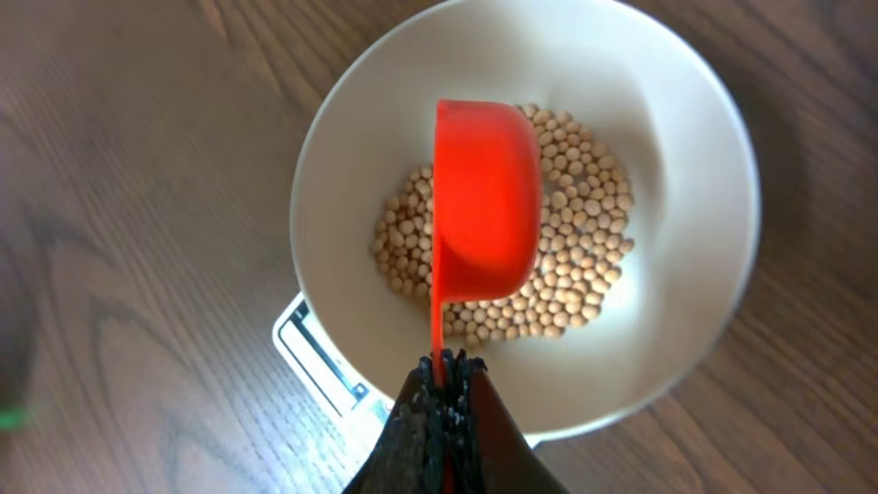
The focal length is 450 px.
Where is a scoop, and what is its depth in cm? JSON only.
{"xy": [486, 155], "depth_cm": 11.5}
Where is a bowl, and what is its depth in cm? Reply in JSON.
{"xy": [574, 55], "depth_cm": 18.2}
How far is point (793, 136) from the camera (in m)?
0.230
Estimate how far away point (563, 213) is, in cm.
21.2
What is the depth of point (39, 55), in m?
0.388
